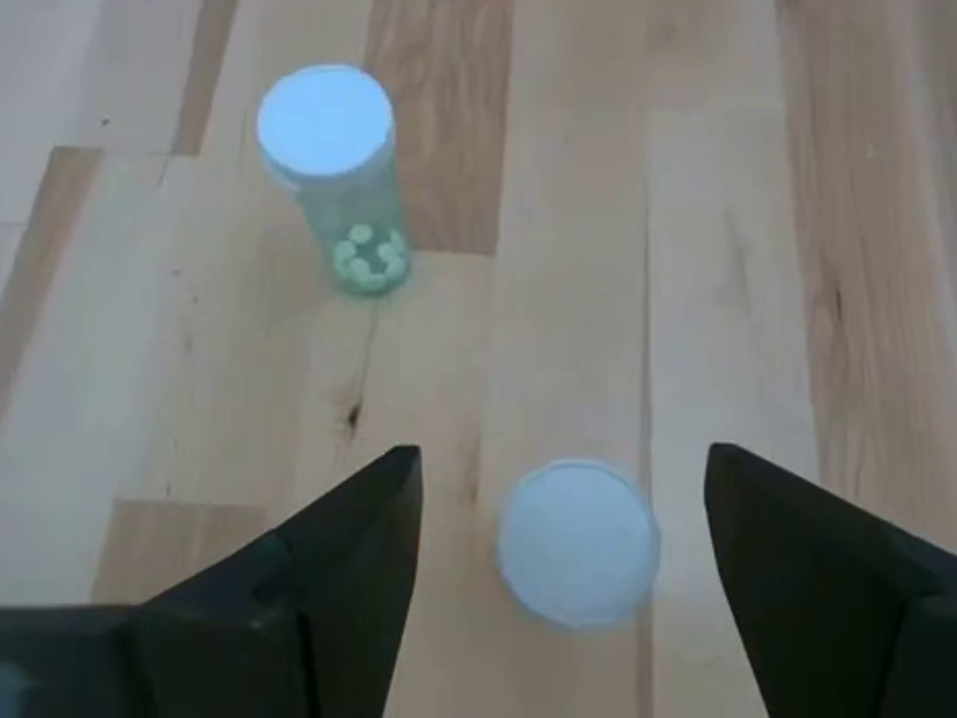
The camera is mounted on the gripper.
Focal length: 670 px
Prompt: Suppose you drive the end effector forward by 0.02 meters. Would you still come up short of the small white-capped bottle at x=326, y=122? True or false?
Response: True

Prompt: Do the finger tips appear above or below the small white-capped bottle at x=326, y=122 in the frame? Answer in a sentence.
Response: In the frame, the finger tips are below the small white-capped bottle at x=326, y=122.

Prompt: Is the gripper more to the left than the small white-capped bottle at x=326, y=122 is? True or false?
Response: False

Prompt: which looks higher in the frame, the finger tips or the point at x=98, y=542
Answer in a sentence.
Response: The finger tips are higher in the frame.

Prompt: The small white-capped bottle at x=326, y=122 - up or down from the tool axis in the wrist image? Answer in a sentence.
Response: Nudge it up.

